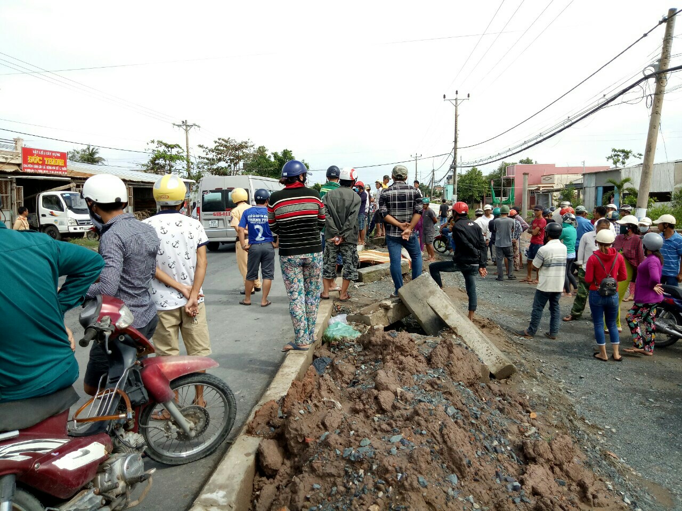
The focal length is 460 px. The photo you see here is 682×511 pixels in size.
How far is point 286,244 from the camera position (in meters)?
4.48

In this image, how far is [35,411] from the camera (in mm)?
2074

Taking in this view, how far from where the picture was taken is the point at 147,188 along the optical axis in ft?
116

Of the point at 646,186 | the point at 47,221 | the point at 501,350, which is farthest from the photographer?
the point at 47,221

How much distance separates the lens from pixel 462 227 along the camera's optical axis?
6.72 m

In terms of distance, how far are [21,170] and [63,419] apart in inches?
907

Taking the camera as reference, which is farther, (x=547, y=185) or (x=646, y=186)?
(x=547, y=185)

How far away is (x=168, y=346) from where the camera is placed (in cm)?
354

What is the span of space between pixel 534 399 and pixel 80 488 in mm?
3958

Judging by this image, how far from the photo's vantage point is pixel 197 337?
11.8 feet

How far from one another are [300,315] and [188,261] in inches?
57.0

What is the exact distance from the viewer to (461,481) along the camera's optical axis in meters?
2.68

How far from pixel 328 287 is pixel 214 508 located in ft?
15.7

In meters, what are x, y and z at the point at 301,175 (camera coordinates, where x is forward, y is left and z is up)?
(4.52, 0.39, 0.78)

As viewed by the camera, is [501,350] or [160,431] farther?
[501,350]

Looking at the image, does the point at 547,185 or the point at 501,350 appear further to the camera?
the point at 547,185

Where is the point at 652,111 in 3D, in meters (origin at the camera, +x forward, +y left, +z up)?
(12.45, -8.46, 3.91)

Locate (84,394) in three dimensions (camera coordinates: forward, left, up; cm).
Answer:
(403, 225, -122)

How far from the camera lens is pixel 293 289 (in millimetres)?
4500

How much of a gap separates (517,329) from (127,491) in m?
6.17

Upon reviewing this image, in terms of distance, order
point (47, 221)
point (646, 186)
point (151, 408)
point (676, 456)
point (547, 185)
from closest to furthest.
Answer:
point (151, 408)
point (676, 456)
point (646, 186)
point (47, 221)
point (547, 185)

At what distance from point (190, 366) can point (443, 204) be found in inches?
746

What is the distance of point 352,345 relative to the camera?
5.36 meters
